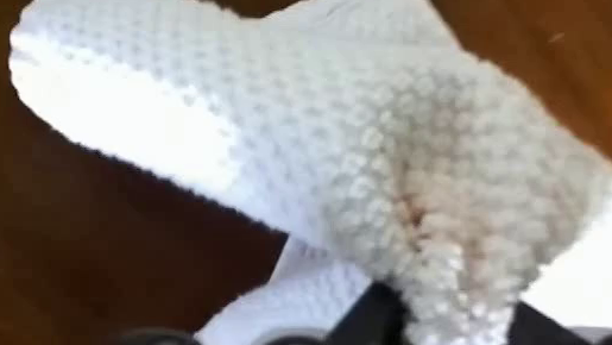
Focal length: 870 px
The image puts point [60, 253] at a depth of twenty-five centimetres.
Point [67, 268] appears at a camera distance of twenty-five centimetres.
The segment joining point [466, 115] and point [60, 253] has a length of fourteen centimetres.
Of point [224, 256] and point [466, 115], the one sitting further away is point [224, 256].
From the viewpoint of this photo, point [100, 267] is twenty-five centimetres away.
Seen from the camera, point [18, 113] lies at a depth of twenty-five centimetres.
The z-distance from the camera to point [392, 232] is fifteen centimetres.
